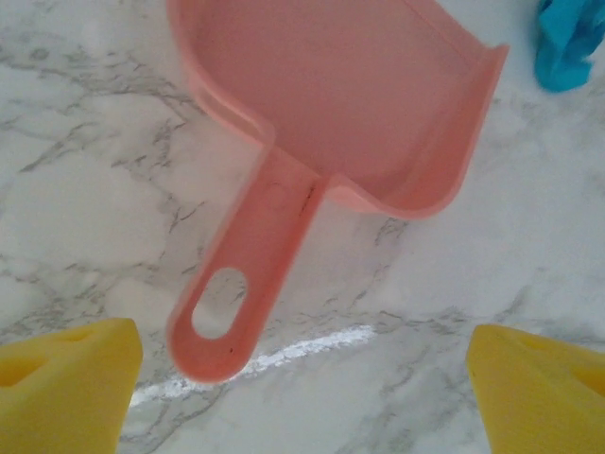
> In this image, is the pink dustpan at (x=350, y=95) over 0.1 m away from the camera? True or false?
True.
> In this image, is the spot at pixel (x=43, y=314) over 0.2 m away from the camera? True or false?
False.
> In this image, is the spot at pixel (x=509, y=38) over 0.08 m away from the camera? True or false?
True.
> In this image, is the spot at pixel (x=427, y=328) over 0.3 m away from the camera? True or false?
False.
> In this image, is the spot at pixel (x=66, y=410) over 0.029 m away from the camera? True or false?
True.
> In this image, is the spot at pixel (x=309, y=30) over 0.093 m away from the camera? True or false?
True.
